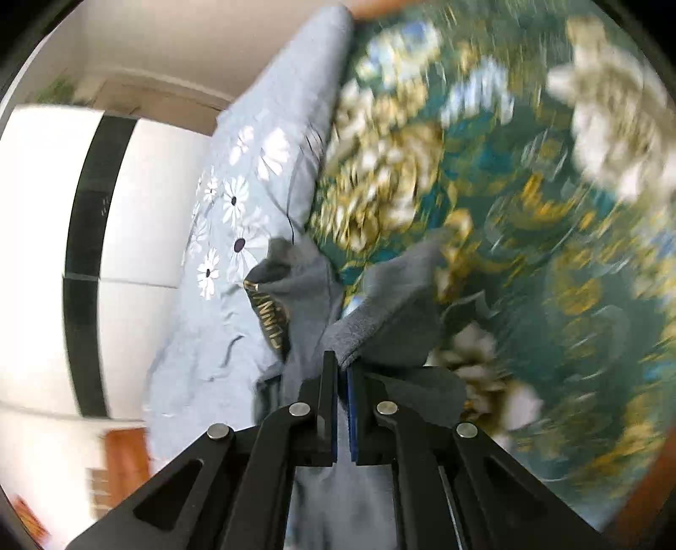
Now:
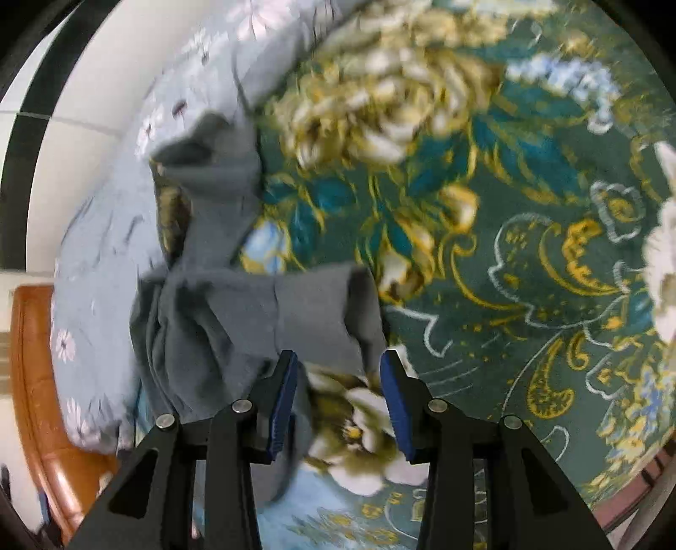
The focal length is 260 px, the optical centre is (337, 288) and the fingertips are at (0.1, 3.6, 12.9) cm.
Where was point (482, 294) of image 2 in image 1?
[499, 260]
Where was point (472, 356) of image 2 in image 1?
[512, 302]
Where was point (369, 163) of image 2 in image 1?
[398, 228]
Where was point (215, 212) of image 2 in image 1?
[310, 306]
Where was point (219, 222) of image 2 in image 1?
[315, 312]
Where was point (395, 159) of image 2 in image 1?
[411, 218]
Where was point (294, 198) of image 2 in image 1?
[363, 273]
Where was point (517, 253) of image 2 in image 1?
[505, 224]
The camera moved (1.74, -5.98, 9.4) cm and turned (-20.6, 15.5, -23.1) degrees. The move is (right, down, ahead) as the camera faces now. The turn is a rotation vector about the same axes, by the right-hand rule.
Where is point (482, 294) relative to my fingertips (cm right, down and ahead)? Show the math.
Same point in image 1: (499, 260)
Lens distortion: too large to triangulate
Estimated depth: about 15.2 cm
Right of the camera: about 9.5 cm
Down from the camera: about 0.4 cm
From the fingertips = (right, down, depth) - fingertips = (9.5, 0.4, 15.2) - (0.1, 3.6, 12.9) = (9.4, -3.2, 2.3) cm
Would closing now pinch that exact spot? no
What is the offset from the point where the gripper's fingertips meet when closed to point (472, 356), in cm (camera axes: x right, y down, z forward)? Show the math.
Same point in image 1: (512, 302)
Lens distortion: too large to triangulate
Estimated depth: about 15.5 cm
Right of the camera: about 9.1 cm
Down from the camera: about 4.6 cm
From the fingertips = (right, down, depth) - fingertips = (9.1, 4.6, 15.5) - (0.1, 3.6, 12.9) = (9.0, 1.0, 2.6) cm
Would closing now pinch that exact spot? no
